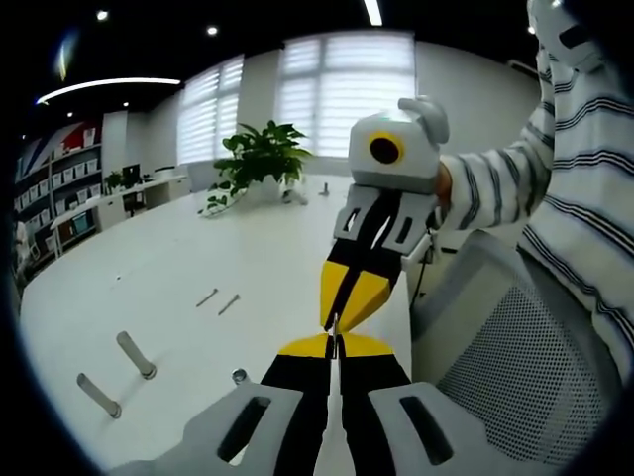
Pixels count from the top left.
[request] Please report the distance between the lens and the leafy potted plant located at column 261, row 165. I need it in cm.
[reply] 75.7
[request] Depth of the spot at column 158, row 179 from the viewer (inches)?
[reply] 92.5
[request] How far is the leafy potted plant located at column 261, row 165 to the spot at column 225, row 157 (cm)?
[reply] 256.7
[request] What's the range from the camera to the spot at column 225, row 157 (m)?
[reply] 2.711
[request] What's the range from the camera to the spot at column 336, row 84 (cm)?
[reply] 199.6
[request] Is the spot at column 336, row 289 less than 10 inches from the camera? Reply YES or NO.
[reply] YES
